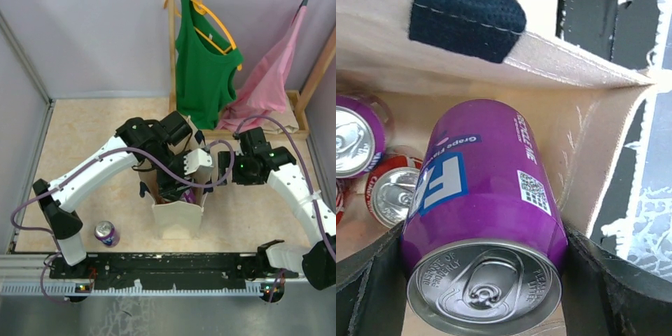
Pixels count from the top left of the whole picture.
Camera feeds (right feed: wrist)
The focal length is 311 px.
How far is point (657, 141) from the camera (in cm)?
39.4
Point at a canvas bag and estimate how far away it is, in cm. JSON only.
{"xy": [600, 159], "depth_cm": 13.2}
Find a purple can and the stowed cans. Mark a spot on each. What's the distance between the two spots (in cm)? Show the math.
Purple can: at (480, 206), depth ≈ 10.0 cm
Stowed cans: at (338, 143), depth ≈ 23.1 cm
Offset in the image plane ≈ 11.5 cm
Depth offset = 23.1 − 10.0 = 13.1 cm
Total distance = √(offset in the image plane² + depth offset²) = √(11.5² + 13.1²) = 17.4 cm
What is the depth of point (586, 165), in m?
0.141
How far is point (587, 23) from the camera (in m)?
0.333
